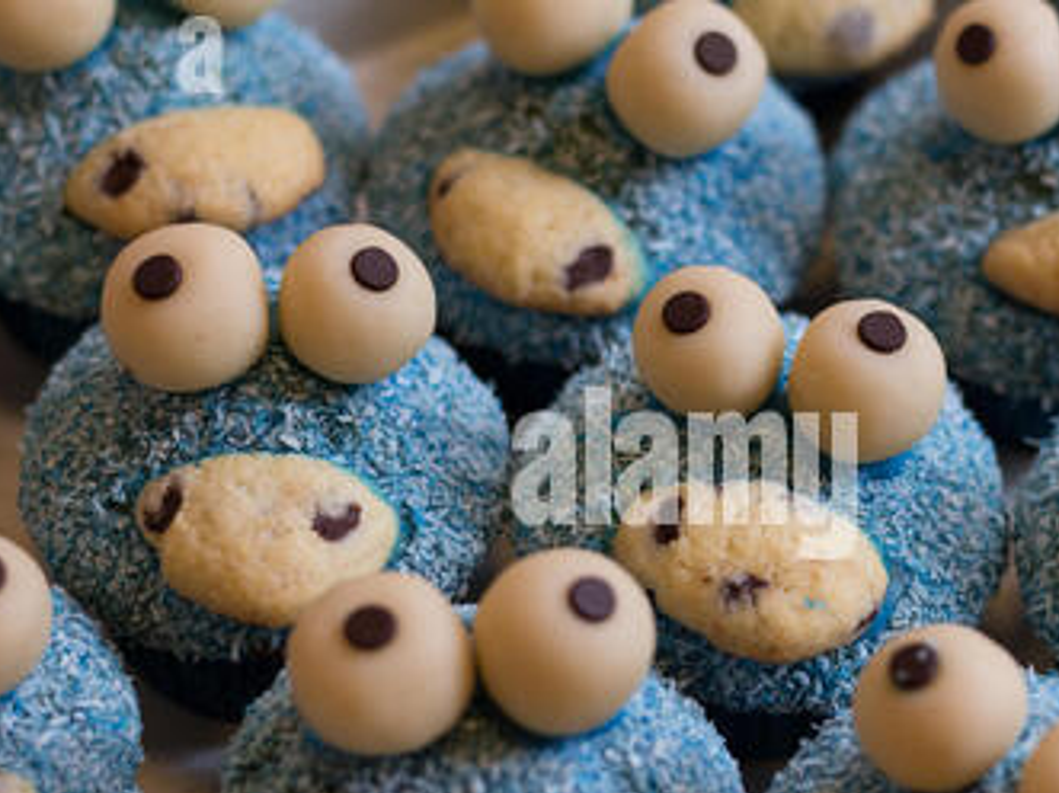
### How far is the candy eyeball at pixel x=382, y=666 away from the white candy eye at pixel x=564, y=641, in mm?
24 mm

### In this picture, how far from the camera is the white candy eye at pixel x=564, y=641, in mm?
379 mm

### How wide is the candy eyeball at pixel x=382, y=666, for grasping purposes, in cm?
2.4 cm

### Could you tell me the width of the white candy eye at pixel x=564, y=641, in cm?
2.5 cm

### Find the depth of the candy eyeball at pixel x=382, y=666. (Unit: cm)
37.8 cm

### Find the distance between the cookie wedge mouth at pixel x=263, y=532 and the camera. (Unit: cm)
43.5 cm

